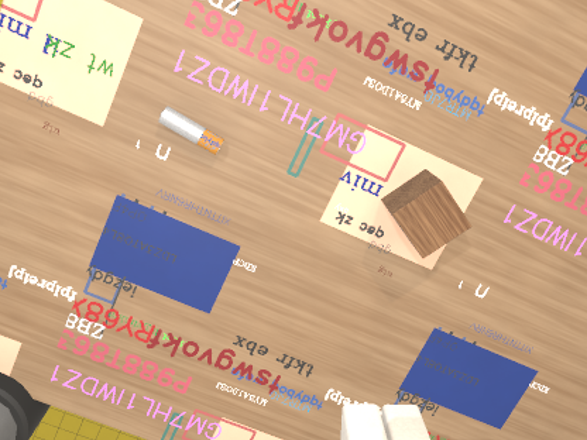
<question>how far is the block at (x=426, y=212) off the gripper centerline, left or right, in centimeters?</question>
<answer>7.8cm right, more or less.</answer>
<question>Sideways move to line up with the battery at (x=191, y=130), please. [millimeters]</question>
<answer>99mm left.</answer>
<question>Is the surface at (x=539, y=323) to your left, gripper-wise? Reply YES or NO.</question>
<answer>NO</answer>
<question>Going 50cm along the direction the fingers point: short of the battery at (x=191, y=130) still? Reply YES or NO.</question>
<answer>NO</answer>
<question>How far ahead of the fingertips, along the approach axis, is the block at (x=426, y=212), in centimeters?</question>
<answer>Approx. 23.8cm.</answer>
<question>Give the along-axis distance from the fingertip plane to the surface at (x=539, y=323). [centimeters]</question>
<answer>Looks like 28.4cm.</answer>
